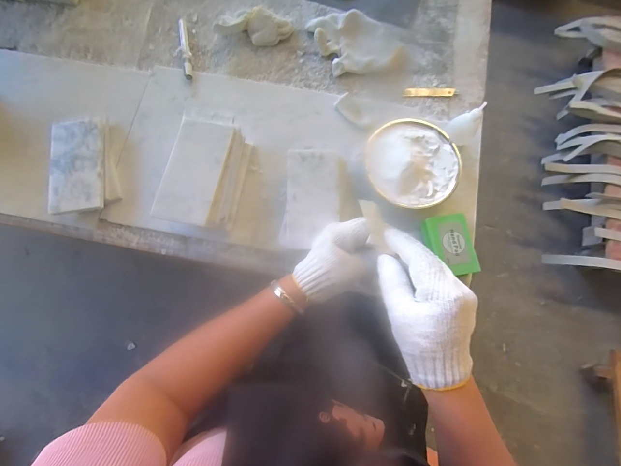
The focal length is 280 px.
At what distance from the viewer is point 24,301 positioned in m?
1.12

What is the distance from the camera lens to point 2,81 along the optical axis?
0.50 metres

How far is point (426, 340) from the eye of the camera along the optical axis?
239 mm

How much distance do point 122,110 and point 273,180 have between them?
292mm

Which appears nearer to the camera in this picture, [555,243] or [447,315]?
[447,315]

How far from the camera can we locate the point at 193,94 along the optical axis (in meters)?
0.52

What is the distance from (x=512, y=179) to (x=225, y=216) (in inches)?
58.84

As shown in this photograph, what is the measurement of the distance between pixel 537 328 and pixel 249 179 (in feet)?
5.19

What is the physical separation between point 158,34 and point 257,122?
0.29 metres

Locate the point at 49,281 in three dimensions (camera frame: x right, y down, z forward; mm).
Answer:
(-1040, 193, 1133)

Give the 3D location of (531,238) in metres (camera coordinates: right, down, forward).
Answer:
(1.047, 0.024, 1.346)

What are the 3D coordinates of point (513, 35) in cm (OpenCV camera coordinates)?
(110.4, -107.6, 154.8)

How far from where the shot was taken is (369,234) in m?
0.31

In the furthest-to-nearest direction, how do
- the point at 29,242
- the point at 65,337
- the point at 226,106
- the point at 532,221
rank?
the point at 532,221
the point at 65,337
the point at 29,242
the point at 226,106

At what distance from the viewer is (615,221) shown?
1.14 m

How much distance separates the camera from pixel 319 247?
328mm

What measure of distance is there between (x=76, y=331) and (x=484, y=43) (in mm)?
1698

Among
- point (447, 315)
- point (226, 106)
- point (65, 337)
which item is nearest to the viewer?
point (447, 315)

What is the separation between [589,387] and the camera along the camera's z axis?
47.42 inches

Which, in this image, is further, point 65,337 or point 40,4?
point 65,337

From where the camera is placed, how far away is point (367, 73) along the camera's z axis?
0.53m

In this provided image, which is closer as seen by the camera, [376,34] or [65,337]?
[376,34]

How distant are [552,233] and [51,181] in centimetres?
174.2
